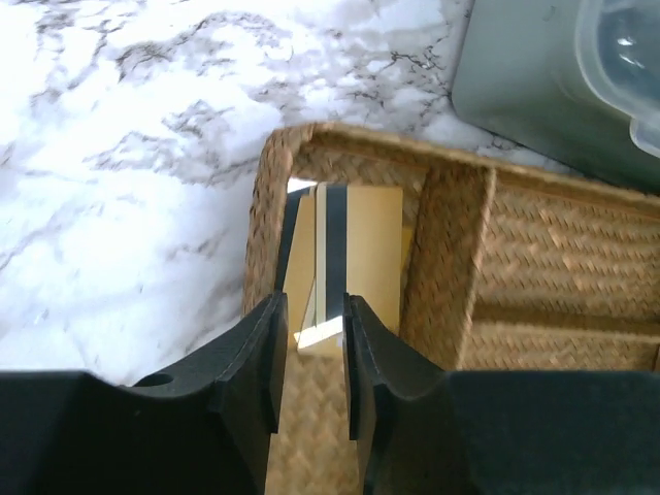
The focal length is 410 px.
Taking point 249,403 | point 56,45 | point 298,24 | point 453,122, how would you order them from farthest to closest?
point 453,122, point 298,24, point 56,45, point 249,403

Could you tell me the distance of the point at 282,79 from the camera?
216 millimetres

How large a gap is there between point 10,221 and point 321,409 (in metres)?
0.19

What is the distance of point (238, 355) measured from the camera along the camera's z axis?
0.09 m

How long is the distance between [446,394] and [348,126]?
0.15 metres

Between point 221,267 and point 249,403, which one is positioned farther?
point 221,267

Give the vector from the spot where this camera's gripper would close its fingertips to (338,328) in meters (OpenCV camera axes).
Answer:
(0.010, 0.026, 0.089)

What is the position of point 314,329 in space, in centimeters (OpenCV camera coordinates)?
(-1.1, 4.4, 23.3)

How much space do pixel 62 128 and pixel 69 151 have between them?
0.01 metres

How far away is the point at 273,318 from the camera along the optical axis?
11.6 centimetres

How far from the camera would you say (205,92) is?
20.5 centimetres

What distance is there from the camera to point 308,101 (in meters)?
0.22

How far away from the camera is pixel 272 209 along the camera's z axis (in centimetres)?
16.5

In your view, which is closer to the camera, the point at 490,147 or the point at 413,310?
the point at 413,310

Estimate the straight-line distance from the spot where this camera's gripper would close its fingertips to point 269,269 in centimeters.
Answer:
2.8

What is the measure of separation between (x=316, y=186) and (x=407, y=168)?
59 mm

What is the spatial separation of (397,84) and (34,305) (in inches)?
8.85

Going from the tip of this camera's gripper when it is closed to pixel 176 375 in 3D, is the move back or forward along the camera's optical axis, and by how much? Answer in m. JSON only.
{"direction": "back", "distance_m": 0.075}

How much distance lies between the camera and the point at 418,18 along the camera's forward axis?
23.6cm

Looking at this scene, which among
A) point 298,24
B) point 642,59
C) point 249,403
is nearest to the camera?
point 249,403

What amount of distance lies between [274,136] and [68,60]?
10.1cm

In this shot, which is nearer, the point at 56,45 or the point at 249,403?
the point at 249,403

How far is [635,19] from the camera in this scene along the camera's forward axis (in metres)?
0.13

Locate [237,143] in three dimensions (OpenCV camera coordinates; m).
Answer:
(-0.051, -0.057, 0.213)

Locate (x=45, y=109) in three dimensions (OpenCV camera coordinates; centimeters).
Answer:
(-13.3, -6.6, 18.4)

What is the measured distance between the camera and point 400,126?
0.24m

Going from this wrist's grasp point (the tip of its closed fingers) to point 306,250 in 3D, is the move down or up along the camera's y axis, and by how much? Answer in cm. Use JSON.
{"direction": "up", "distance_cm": 2.0}
